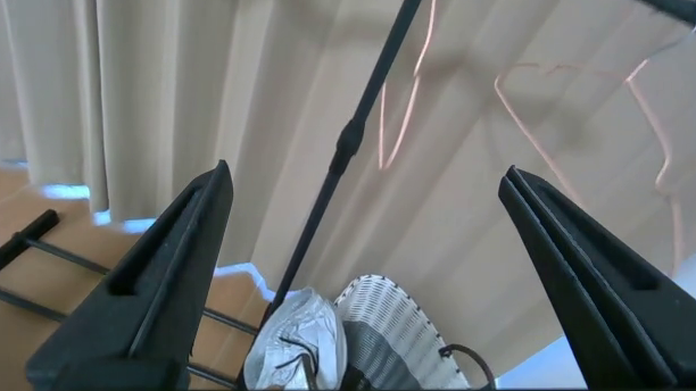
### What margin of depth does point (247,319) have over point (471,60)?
36.9 centimetres

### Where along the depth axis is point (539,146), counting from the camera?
78.5 centimetres

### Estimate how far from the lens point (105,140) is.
93.1 centimetres

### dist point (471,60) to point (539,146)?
24.6 centimetres

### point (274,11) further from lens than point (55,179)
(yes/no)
No

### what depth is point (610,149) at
76.3 centimetres

